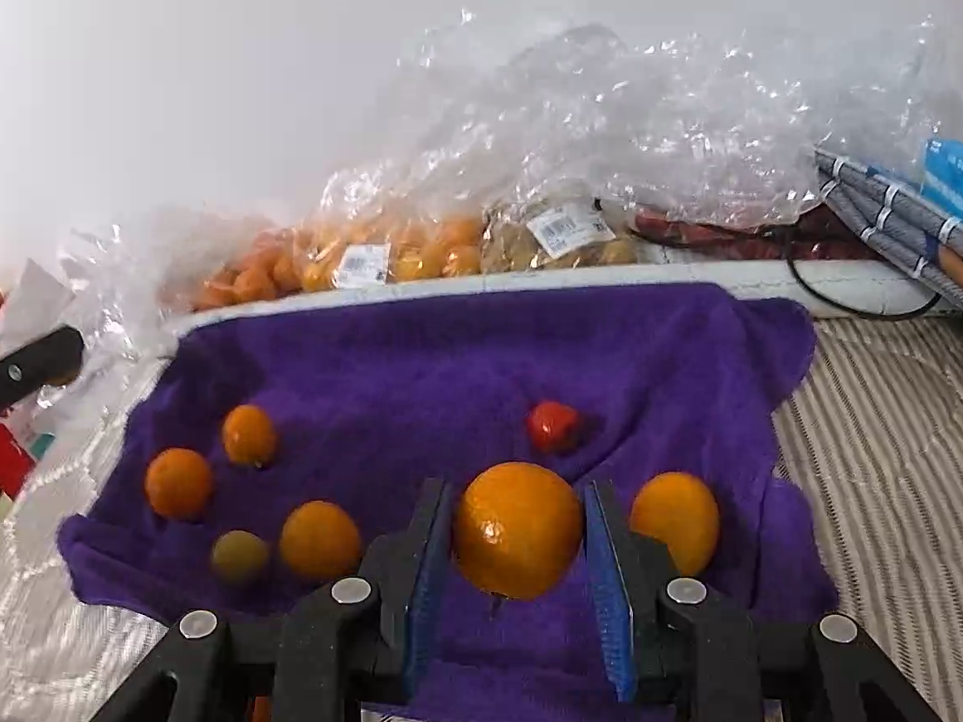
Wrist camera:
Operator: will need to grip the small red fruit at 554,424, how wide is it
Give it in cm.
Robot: Something like 2.2cm.
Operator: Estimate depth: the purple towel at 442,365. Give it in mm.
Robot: 293mm, roughly.
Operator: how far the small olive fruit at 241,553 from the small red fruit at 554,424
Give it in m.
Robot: Somewhere around 0.149m.
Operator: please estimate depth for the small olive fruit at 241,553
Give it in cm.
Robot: Somewhere near 18.7cm.
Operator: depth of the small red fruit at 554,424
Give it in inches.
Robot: That's 8.6in.
